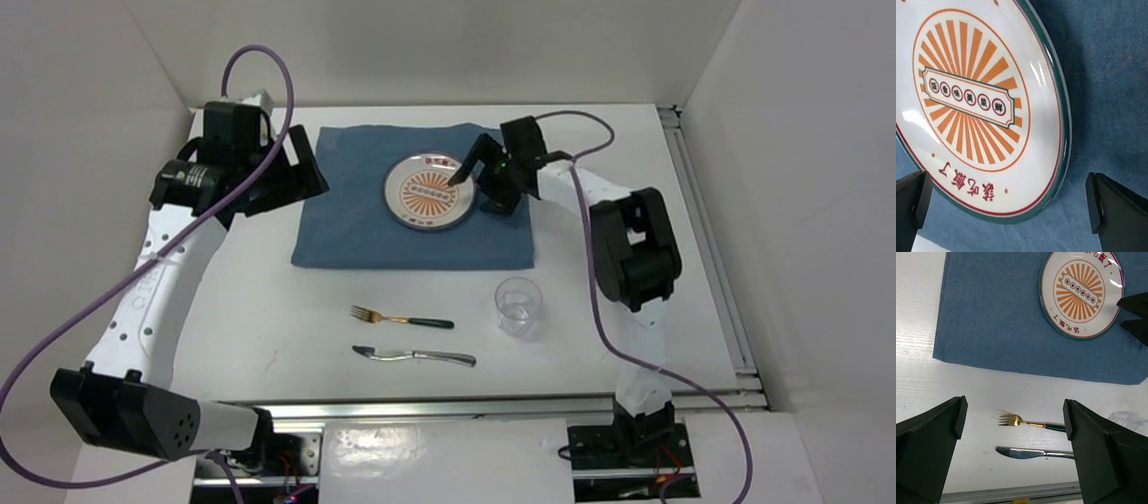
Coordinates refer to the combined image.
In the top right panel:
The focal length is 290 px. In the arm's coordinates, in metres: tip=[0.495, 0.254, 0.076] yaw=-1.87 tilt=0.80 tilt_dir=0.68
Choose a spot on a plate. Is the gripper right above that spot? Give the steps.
Plate: pixel (968, 93)
Going straight down, the gripper lands at: (1048, 154)
Error right in the picture: about -0.075 m
Error up in the picture: about 0.022 m
Picture right, in the arm's axes = (cos(yaw), sin(yaw)) = (cos(-1.87), sin(-1.87)) = (-0.295, -0.956)
Picture up, in the arm's axes = (-sin(yaw), cos(yaw)) = (0.956, -0.295)
Move = error right * picture right + error up * picture up = -0.075 * (-0.295, -0.956) + 0.022 * (0.956, -0.295) = (0.043, 0.065) m
New position = tip + move = (0.495, 0.254) + (0.043, 0.065) = (0.538, 0.319) m
Distance to move = sqrt(0.043^2 + 0.065^2) = 0.078 m
Lined up (within 0.02 m)? 0.078 >= 0.02, so no
